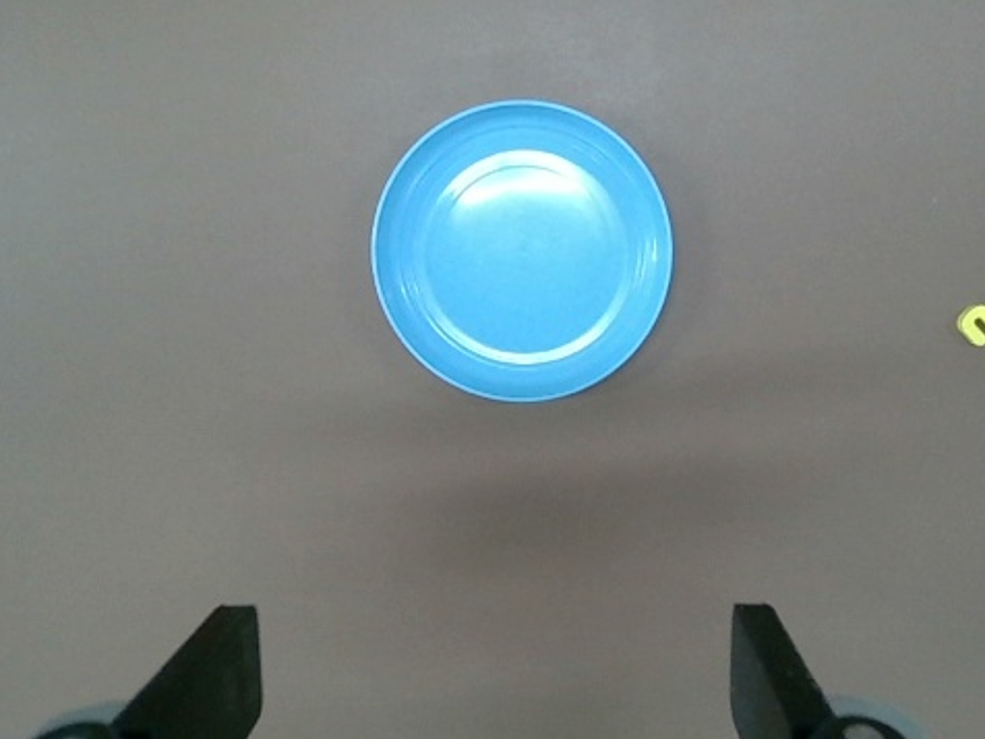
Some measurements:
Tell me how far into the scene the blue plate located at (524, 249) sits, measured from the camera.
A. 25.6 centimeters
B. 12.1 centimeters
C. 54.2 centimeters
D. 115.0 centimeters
C
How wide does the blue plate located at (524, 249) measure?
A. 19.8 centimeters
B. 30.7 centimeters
A
